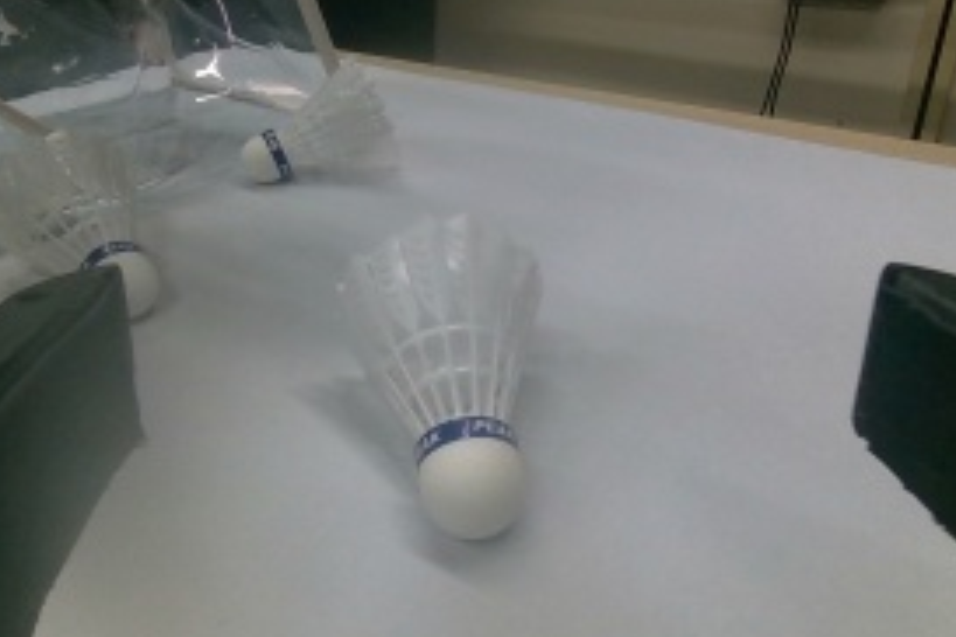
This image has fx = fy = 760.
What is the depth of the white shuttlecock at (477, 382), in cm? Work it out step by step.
Real span ≈ 7.5 cm
Edge pixels: (410, 229), (524, 488)
Apparent span = sqrt((524 - 410)^2 + (488 - 229)^2) = 283 px
Distance = focal length * real span / apparent span = 760 * 7.5 / 283 = 20.1 cm
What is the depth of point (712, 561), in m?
0.175
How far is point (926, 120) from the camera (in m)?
1.367
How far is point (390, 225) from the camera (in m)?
0.349
